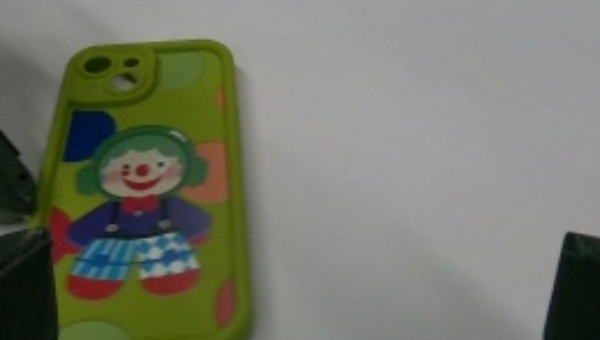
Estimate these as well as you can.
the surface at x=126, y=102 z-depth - 21 cm
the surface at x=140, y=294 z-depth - 15 cm
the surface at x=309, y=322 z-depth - 16 cm
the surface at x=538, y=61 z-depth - 25 cm
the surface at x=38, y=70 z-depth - 24 cm
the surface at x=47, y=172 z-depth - 18 cm
